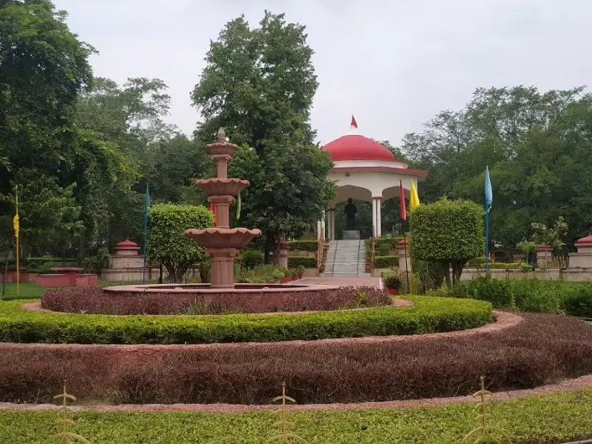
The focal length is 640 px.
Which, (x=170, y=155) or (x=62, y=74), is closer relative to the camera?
(x=62, y=74)

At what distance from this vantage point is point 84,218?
27.4 m

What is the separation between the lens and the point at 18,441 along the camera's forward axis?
16.2 ft

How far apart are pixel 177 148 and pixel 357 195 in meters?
12.3

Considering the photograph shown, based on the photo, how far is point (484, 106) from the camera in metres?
45.1

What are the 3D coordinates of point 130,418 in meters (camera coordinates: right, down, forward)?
(-1.49, 1.77, 5.65)

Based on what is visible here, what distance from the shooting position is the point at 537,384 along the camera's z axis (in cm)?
769

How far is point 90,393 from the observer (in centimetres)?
676

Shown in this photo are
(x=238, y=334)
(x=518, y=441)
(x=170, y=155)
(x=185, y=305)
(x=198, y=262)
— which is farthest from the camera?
(x=170, y=155)

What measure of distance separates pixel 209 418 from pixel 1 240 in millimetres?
35655

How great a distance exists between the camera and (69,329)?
339 inches

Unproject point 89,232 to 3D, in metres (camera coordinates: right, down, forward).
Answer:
(-9.67, 0.49, 29.26)

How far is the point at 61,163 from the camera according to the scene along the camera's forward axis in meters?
25.4

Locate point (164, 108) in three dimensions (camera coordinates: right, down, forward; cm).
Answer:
(-977, -843, 4693)

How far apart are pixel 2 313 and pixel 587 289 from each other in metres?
13.4

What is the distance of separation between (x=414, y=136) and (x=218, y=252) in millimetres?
44742

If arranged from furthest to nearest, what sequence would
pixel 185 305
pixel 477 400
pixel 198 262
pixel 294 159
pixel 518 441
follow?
pixel 294 159, pixel 198 262, pixel 185 305, pixel 477 400, pixel 518 441

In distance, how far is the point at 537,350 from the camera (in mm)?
8179

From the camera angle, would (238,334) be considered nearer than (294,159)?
Yes

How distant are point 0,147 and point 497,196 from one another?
2812 centimetres

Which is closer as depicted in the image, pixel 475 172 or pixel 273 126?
pixel 273 126

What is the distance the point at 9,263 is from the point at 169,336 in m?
34.3

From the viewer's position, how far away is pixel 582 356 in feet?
27.8
